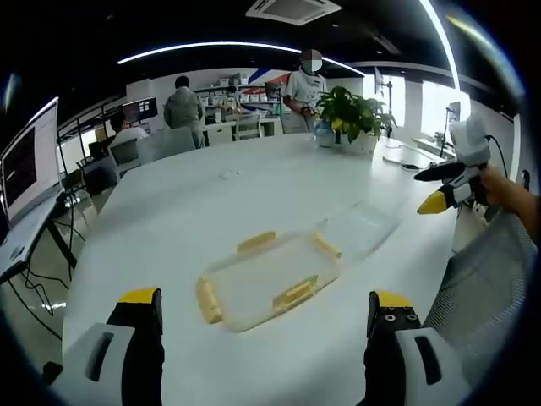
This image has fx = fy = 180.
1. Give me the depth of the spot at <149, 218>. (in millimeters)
362 mm
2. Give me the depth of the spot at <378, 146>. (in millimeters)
1000 mm
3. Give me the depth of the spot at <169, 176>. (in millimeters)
607 mm
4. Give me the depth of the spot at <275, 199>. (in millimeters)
407 mm
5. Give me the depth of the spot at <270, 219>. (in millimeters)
342 mm
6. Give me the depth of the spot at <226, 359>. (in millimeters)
131 mm
